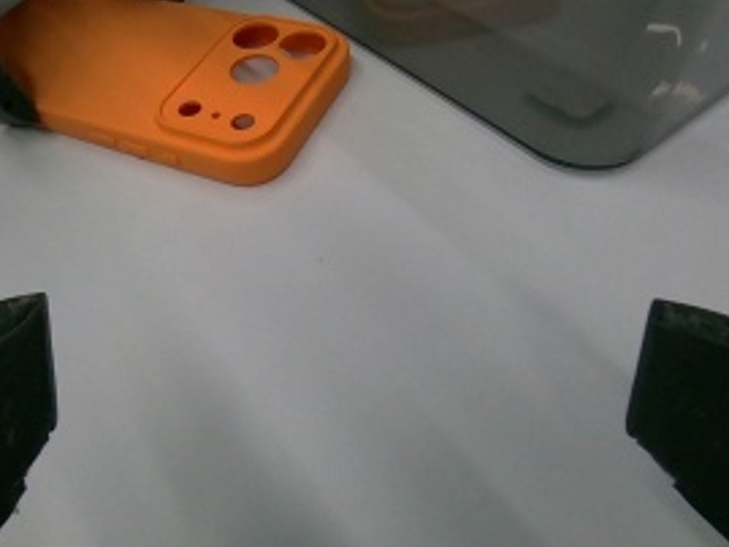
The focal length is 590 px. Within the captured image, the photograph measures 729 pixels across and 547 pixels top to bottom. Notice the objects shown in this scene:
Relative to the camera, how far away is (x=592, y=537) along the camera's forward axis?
0.12 metres

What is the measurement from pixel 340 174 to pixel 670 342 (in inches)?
4.61

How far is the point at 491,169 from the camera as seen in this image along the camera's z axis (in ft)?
0.61

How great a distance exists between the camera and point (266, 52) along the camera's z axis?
0.20 metres

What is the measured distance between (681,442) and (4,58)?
0.24 metres

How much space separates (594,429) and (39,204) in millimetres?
171

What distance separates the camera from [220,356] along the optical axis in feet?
0.48

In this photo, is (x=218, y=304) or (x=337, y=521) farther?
(x=218, y=304)

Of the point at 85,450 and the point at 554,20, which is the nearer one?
the point at 85,450

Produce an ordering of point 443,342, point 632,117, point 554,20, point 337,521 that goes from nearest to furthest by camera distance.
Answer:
point 337,521 < point 443,342 < point 632,117 < point 554,20

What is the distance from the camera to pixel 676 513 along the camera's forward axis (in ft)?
0.42

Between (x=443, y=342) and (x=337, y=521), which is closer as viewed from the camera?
(x=337, y=521)

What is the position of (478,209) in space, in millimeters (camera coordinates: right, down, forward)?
(32, -18, 175)

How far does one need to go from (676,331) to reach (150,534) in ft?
0.35

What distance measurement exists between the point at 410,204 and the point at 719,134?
97mm

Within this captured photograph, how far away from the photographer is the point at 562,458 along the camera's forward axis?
0.13 metres

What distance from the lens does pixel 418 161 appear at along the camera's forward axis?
187 millimetres

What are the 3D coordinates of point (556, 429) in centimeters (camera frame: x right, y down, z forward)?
(4.2, 3.4, 13.7)

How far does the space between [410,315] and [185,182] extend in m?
0.09

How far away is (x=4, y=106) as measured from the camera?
0.18 metres

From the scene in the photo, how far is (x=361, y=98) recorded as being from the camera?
20.7 centimetres

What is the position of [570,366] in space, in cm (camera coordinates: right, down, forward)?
(4.7, 2.2, 14.6)

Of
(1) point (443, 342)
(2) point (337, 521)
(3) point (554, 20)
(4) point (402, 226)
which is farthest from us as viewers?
(3) point (554, 20)
